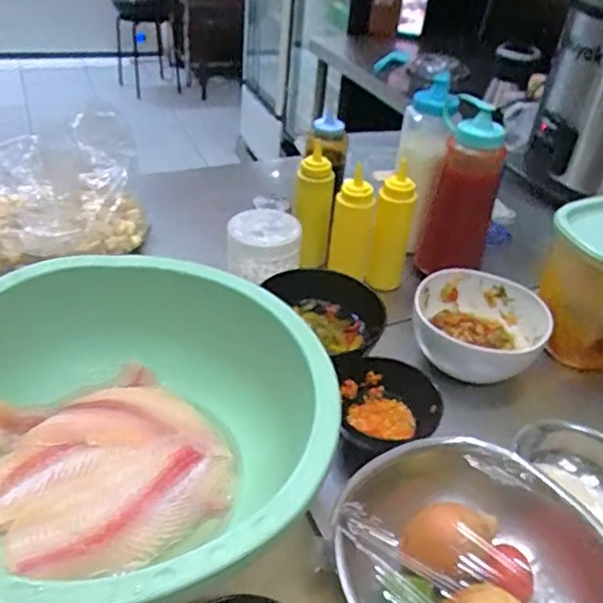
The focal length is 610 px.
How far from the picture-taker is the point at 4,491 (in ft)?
1.643

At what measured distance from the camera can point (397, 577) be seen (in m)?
0.463

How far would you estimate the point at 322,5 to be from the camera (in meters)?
2.093

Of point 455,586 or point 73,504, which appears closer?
point 455,586

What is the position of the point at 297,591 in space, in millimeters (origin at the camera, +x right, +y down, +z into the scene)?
(-3, 225, 476)

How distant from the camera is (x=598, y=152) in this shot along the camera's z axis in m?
1.007

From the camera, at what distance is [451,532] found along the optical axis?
49.6 centimetres

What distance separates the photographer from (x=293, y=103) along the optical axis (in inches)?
93.15

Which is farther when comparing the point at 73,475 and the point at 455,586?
the point at 73,475

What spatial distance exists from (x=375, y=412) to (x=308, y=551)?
0.182 meters

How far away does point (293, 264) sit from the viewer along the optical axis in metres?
0.744

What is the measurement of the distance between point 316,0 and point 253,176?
1319 millimetres

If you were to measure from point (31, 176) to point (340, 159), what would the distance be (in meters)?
0.387

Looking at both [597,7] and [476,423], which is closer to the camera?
[476,423]

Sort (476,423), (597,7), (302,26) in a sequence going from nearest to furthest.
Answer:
(476,423) → (597,7) → (302,26)

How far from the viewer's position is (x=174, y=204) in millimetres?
940

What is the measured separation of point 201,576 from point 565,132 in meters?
0.926

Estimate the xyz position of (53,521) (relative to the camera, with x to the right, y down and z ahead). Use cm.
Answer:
(-19.8, 17.6, 49.0)

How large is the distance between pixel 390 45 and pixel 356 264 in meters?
1.314

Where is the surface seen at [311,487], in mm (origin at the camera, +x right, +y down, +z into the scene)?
(7, 130, 431)

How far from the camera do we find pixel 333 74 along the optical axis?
1.825 metres

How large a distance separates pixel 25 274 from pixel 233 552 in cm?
34.0

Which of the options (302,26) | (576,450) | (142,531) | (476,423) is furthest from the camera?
(302,26)
